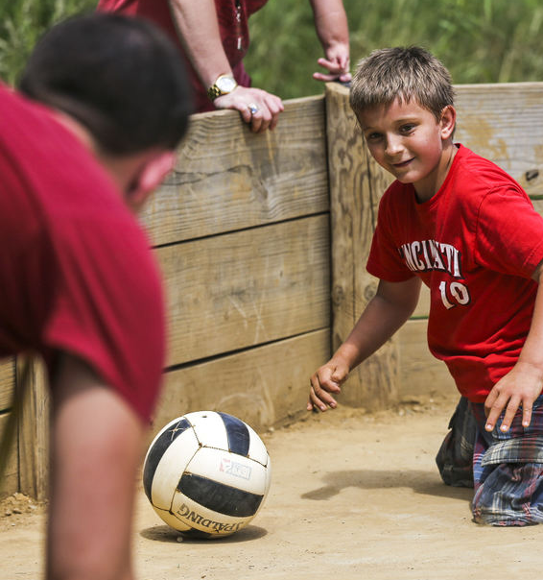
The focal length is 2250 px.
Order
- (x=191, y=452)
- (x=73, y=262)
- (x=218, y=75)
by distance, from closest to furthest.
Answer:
(x=73, y=262) → (x=191, y=452) → (x=218, y=75)

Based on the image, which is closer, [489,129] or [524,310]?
[524,310]

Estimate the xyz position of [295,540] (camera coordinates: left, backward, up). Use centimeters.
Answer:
(-7, -709, -79)

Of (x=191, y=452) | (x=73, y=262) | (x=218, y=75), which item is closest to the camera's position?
(x=73, y=262)

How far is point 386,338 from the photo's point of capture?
824cm

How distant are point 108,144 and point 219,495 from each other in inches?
154

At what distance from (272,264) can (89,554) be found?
21.8 feet

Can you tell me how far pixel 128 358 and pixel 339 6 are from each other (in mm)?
7111

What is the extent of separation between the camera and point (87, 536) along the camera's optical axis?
286cm

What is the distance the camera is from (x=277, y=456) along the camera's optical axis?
29.9 feet

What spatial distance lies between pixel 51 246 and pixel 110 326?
128mm

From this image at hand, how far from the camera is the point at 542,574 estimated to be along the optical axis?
6115mm

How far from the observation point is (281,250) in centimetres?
953

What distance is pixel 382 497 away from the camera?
8.00 metres

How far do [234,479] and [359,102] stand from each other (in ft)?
4.69

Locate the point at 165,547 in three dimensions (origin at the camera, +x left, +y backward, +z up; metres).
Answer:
(0.33, -7.03, -0.81)

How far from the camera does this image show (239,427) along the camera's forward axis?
7.25 metres

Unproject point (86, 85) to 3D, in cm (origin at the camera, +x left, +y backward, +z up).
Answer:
(25, -302, 27)

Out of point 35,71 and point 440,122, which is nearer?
point 35,71

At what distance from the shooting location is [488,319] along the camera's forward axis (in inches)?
295

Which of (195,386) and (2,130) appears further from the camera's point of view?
(195,386)

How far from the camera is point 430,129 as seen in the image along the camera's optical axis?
749cm

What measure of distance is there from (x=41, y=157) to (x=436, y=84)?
487 centimetres
